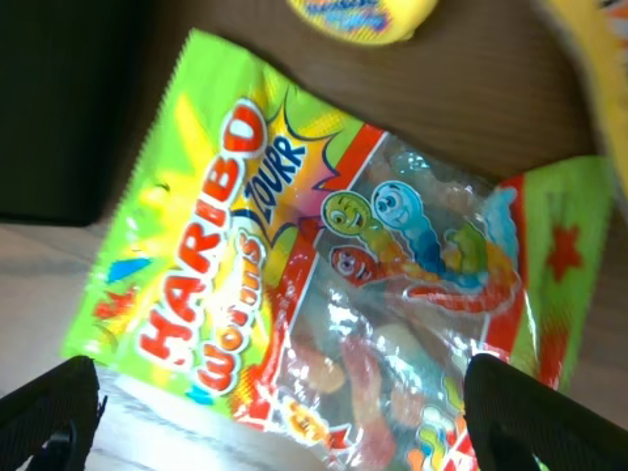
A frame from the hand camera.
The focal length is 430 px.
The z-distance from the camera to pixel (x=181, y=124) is 16.6 centimetres.
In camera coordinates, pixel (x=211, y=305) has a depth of 16.0 centimetres.
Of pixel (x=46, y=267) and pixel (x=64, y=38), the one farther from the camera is pixel (x=46, y=267).
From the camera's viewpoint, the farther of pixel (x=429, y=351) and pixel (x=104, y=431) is pixel (x=104, y=431).
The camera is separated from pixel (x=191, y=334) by 16.3 centimetres.
